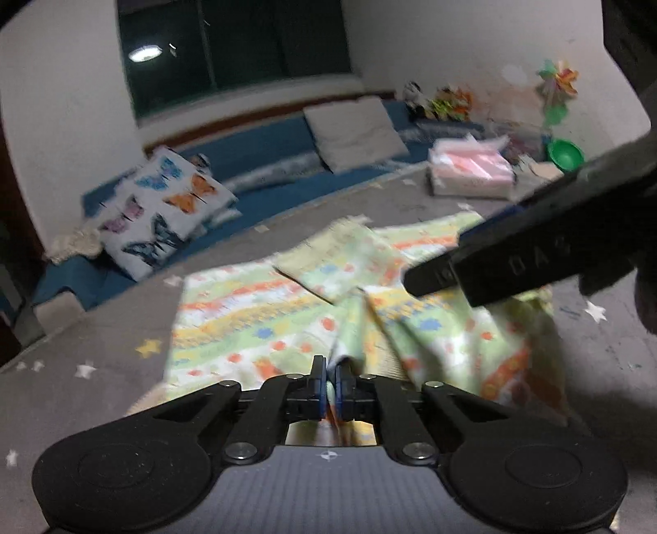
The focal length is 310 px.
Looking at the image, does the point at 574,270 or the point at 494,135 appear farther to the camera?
the point at 494,135

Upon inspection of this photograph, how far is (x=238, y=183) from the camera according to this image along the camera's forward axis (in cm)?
156.4

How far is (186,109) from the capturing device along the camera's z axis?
1728mm

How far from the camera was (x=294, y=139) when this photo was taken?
66.21 inches

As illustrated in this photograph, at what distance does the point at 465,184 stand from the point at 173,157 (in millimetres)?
1367

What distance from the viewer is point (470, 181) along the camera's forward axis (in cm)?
37.8

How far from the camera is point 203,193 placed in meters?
1.243

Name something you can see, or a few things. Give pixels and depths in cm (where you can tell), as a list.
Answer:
- dark window [233, 49]
- patterned cloth [263, 311]: 24.8 cm
- butterfly pillow [164, 209]: 112.8 cm

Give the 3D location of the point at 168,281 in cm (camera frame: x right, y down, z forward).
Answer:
(-18.9, -0.9, 32.0)

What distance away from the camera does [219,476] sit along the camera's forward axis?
0.167ft

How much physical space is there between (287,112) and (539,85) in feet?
5.767

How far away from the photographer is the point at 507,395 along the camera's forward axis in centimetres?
14.4

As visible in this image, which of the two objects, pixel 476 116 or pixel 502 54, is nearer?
pixel 502 54

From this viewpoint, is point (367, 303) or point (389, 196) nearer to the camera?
point (367, 303)

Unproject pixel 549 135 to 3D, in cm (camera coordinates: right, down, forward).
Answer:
(131.3, -91.9, 130.0)

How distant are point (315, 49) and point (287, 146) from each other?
146.1cm

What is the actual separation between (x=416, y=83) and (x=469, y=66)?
0.514 m

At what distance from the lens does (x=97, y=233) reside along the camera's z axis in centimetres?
101.8
